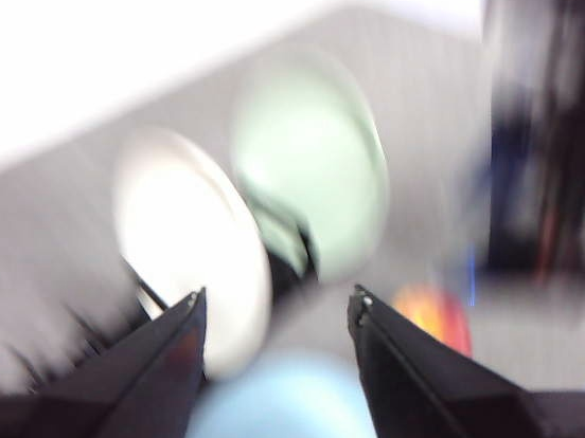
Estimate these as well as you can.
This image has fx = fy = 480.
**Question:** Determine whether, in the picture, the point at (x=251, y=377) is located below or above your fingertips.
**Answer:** below

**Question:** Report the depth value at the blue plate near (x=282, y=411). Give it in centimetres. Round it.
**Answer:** 43cm

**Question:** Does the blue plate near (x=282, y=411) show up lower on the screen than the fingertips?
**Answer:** yes

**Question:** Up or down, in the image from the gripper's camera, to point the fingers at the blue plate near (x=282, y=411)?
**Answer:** down

